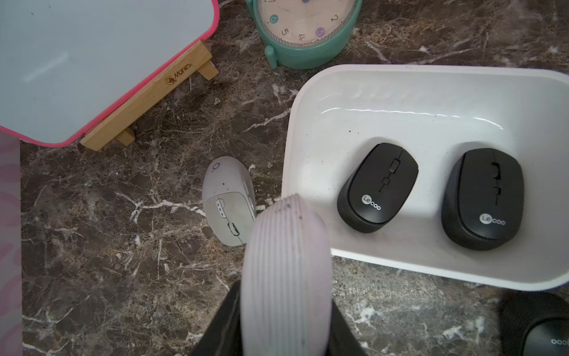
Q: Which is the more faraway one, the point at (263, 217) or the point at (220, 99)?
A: The point at (220, 99).
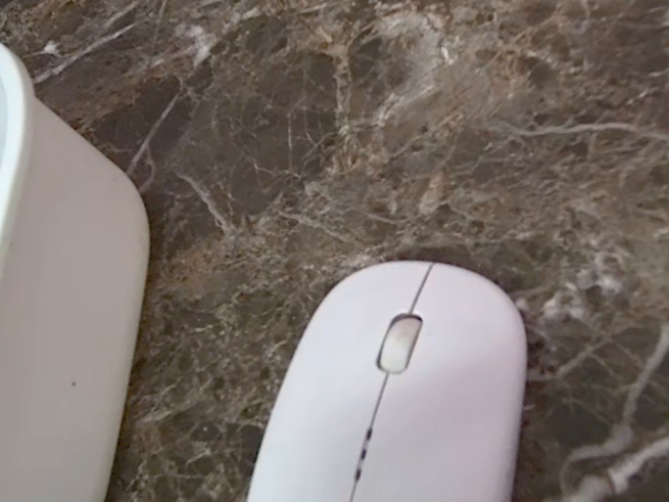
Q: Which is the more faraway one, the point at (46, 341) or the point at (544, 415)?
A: The point at (46, 341).
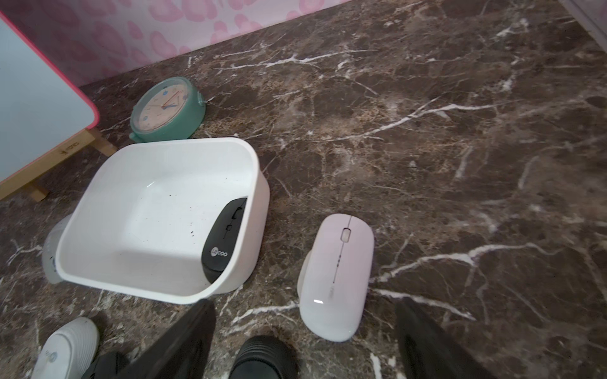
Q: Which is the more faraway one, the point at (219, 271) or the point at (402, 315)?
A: The point at (219, 271).
